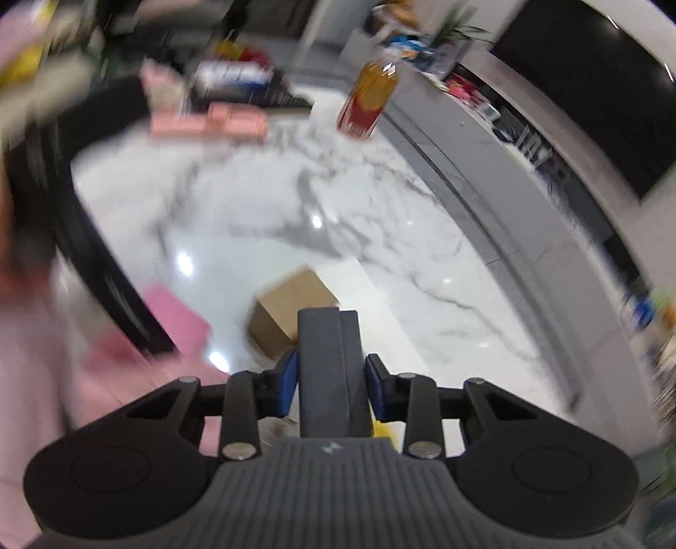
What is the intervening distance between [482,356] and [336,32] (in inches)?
111.98

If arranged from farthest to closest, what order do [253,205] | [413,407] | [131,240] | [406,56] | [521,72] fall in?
[406,56]
[521,72]
[253,205]
[131,240]
[413,407]

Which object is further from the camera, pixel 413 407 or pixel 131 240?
pixel 131 240

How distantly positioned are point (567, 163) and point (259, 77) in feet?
5.42

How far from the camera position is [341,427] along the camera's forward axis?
113 millimetres

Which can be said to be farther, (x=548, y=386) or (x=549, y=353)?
(x=549, y=353)

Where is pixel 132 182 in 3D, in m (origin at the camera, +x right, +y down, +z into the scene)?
(-0.243, -0.124, 0.315)

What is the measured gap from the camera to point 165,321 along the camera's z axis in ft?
0.76

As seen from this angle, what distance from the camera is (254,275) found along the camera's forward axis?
31.4cm

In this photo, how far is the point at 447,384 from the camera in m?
0.33

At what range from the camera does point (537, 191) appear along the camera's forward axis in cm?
129.0

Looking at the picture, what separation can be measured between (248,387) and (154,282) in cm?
23.7

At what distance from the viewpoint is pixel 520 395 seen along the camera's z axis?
36.5cm

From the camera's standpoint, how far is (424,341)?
351 millimetres

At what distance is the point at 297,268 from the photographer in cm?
33.9

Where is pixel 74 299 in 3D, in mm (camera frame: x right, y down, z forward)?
(-242, 14, 224)

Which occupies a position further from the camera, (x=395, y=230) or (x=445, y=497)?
(x=395, y=230)

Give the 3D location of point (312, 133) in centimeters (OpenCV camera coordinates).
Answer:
(-3.6, -25.9, 50.0)

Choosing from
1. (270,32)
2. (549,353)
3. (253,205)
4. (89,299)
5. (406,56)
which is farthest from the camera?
(270,32)

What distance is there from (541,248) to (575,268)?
0.691 feet

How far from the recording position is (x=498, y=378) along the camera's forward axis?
0.37 metres

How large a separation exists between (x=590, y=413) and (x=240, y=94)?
176.6cm

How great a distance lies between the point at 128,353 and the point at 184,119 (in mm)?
340
